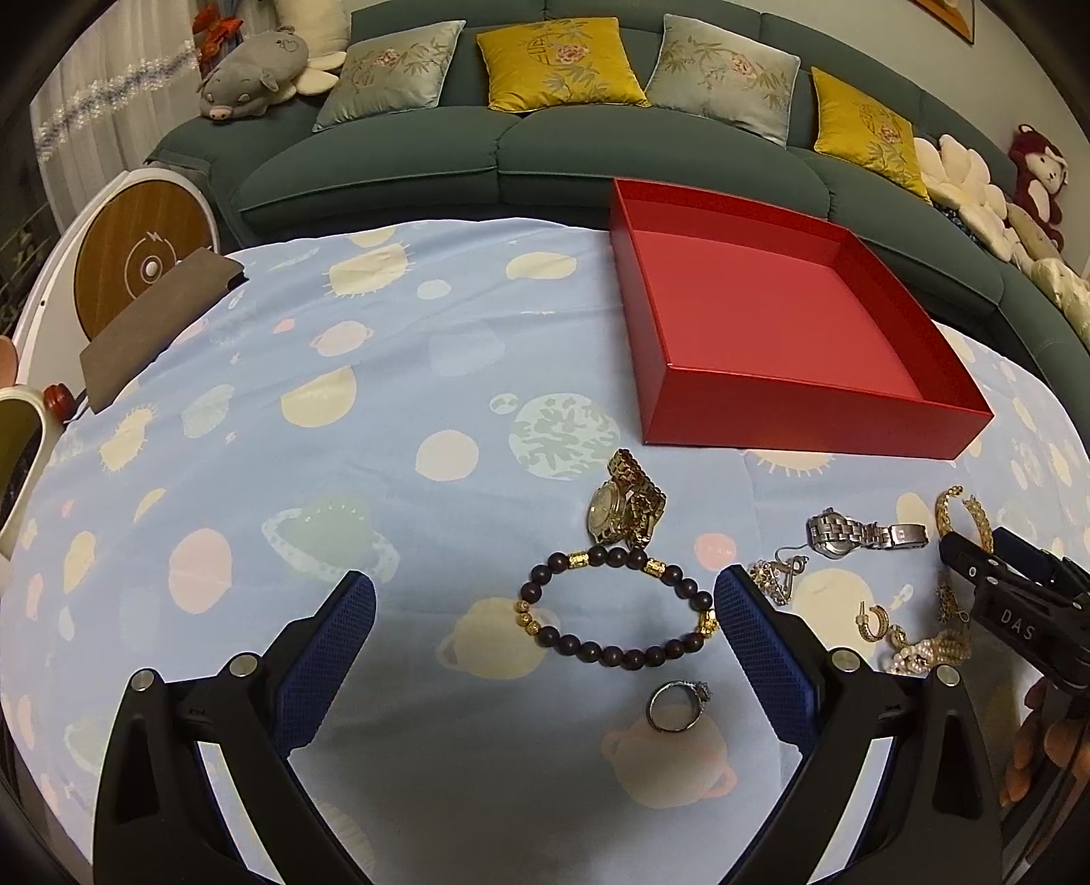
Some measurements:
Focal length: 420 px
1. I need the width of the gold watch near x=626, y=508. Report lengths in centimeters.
Around 2.8 cm
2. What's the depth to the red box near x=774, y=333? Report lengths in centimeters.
Around 25.0 cm
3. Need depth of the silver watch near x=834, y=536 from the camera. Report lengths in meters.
Around 0.162 m
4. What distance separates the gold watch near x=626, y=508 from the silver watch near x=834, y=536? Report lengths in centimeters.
Around 10.4 cm
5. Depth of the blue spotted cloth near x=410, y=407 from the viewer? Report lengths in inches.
Around 8.2 in
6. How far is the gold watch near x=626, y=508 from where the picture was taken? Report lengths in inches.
Around 6.6 in
